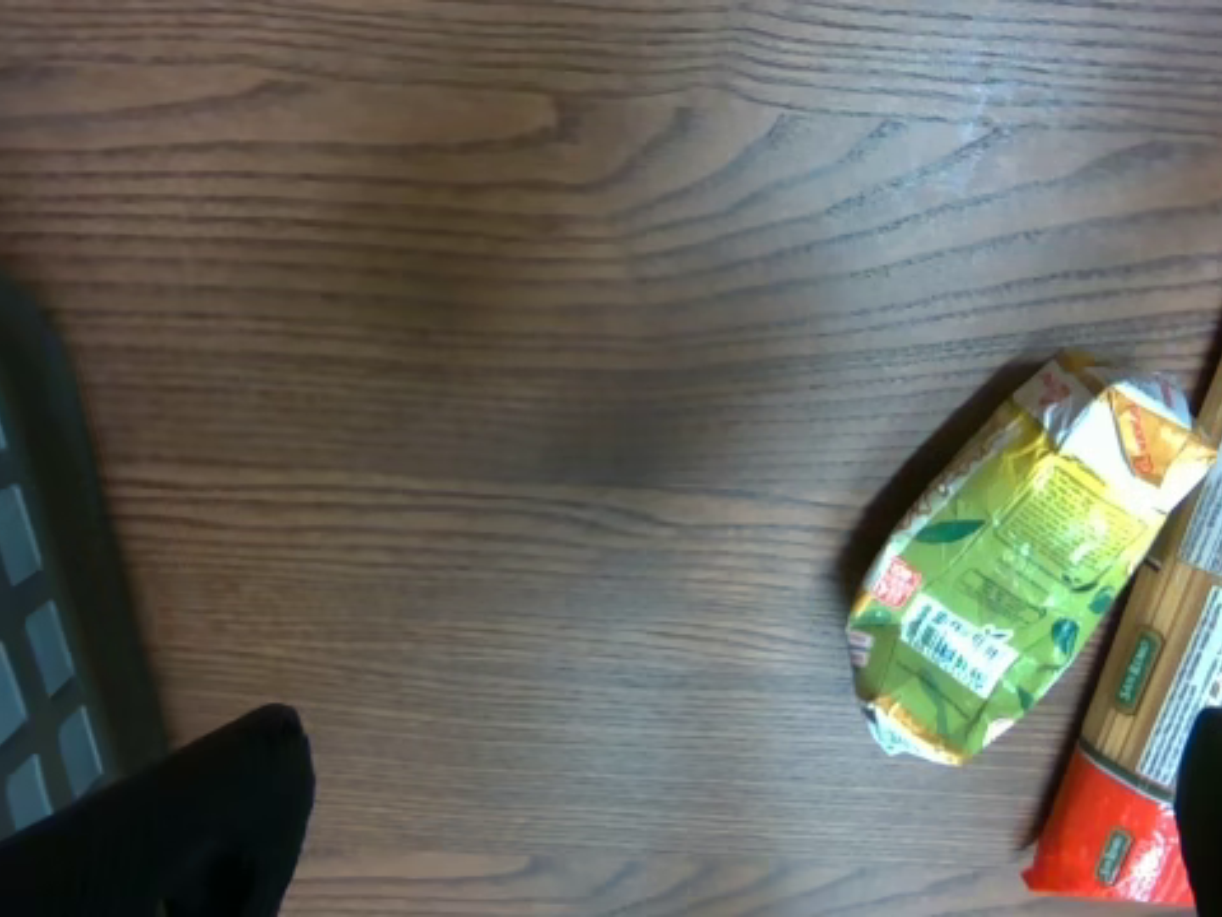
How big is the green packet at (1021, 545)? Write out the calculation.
True size ≈ 13.9 cm
Endpoints: (872, 732), (1156, 378)
Apparent size = √((1156 - 872)² + (732 - 378)²) = 454 px
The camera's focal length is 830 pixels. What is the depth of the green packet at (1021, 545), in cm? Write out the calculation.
Distance from the camera = focal length × true size / apparent size = 830 × 13.9 / 454 = 25.4 cm
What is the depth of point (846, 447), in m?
0.28
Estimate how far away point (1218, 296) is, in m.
0.27
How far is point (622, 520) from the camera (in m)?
0.29
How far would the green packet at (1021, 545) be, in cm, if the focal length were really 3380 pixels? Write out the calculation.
Distance from the camera = focal length × true size / apparent size = 3380 × 13.9 / 454 = 103.5 cm
